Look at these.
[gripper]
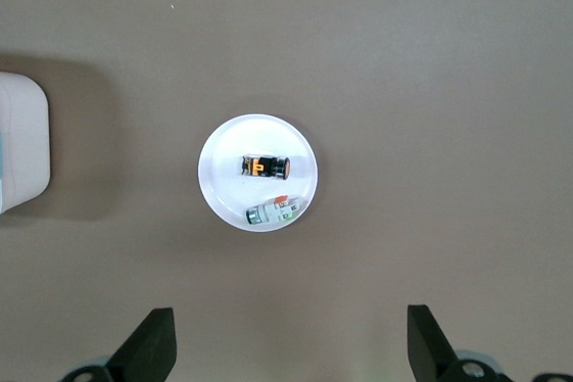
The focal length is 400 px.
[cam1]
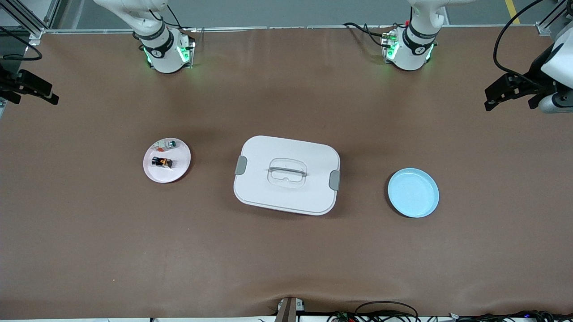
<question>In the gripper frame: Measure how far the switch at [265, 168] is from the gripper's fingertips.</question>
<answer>17.0in.</answer>
